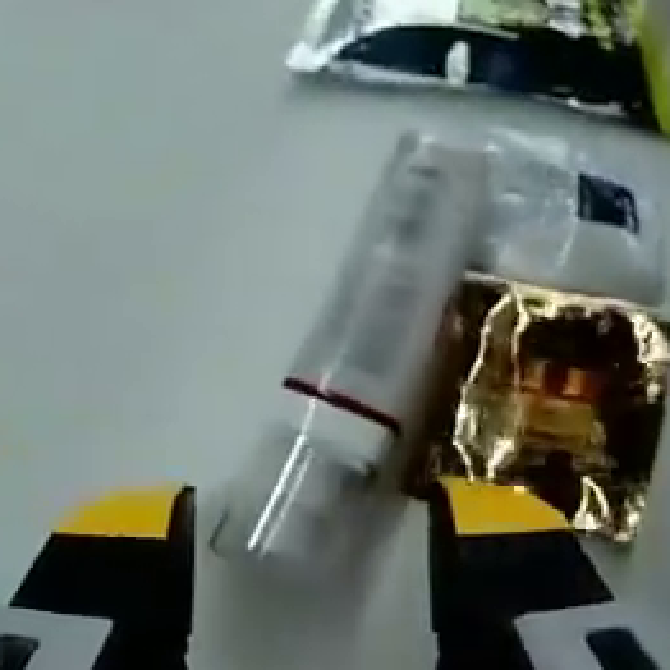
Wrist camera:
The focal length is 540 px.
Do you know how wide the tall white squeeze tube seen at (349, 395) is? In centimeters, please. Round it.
Somewhere near 3cm.
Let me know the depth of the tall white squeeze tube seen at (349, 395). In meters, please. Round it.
About 0.11m from the camera.
